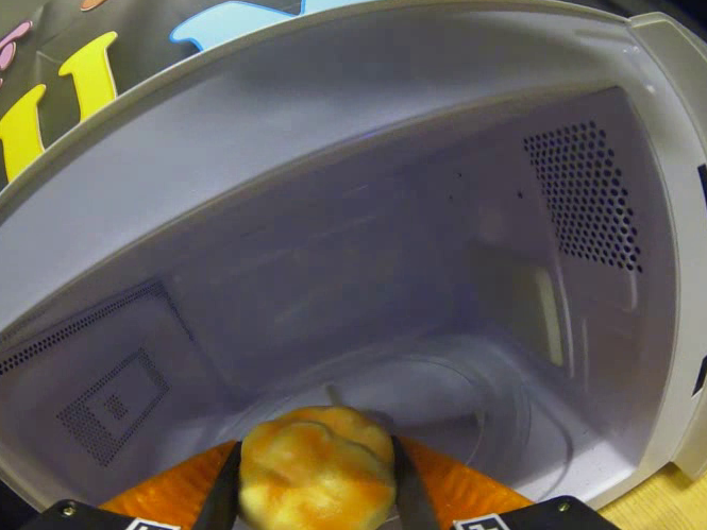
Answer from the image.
I'd like the distance from the camera to the point at (257, 516). [centimeters] Round it. Return JSON. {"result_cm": 8}
What's the spatial distance between the point at (309, 469) and the point at (239, 508) in centimeters? Round it. Return JSON. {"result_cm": 3}
Distance of the point at (434, 501) from the lens in centimeters? Round it. Return JSON. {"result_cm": 8}
Is the camera more than 23 cm away from the point at (309, 469)? Return JSON. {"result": false}
How far does the camera sit from the point at (256, 482) in centimeters? Round it. Return JSON. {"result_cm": 9}
Quick one: depth of the point at (239, 508) in centimeters? Round it. Return JSON. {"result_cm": 9}
